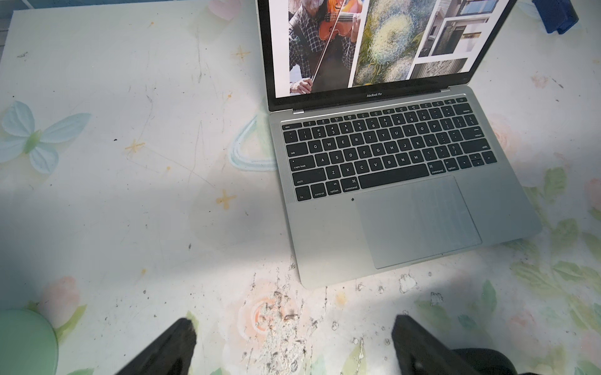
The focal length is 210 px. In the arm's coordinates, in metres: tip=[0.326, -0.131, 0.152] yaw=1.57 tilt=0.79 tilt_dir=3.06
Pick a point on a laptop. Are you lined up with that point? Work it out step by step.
Laptop: pixel (325, 240)
Spot straight below the gripper: (284, 292)
Gap right in the picture: about 0.047 m
Gap up in the picture: about 0.053 m
Picture right, in the arm's axes = (cos(yaw), sin(yaw)) = (cos(1.57), sin(1.57)) = (0.001, 1.000)
Picture up, in the arm's axes = (-sin(yaw), cos(yaw)) = (-1.000, 0.001)
Move = gap right * picture right + gap up * picture up = 0.047 * (0.001, 1.000) + 0.053 * (-1.000, 0.001) = (-0.053, 0.047) m
Goal = tip + move = (0.326, -0.131) + (-0.053, 0.047) = (0.273, -0.084) m
Distance to move = sqrt((-0.053)^2 + 0.047^2) = 0.071 m
Lined up (within 0.02 m)? 0.071 >= 0.02, so no
